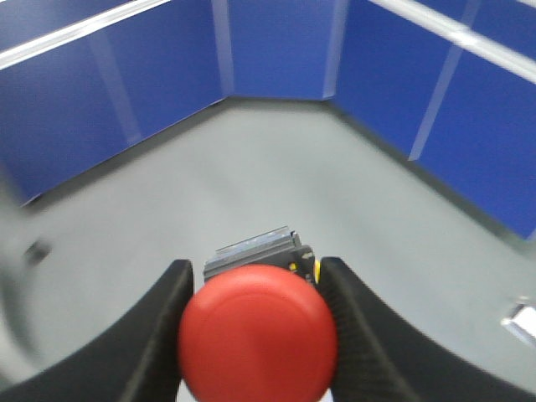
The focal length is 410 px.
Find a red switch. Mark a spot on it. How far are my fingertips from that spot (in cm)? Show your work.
Where the fingertips would meet: at (259, 286), depth: about 12.0 cm
Red switch: at (258, 331), depth: about 9.3 cm
Ahead = object depth - fingertip depth = 9.3 - 12.0 = -2.7 cm
Right of the fingertips: about 0.0 cm
Down from the fingertips: about 0.3 cm
Total distance = sqrt(ahead^2 + right^2 + down^2) = sqrt((-2.7)^2 + 0.0^2 + 0.3^2) = 2.7 cm
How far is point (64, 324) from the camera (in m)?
1.25
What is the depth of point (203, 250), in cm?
127.7
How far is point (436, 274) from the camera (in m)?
1.16
